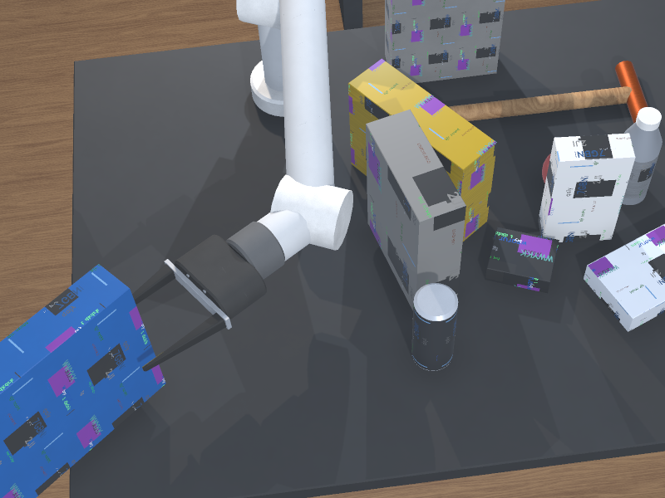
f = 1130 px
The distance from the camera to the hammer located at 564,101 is 5.4 ft.
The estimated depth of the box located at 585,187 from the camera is 4.7 ft.
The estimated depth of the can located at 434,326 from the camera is 4.4 ft.
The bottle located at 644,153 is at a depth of 4.8 ft.
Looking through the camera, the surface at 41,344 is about 4.0 ft away.
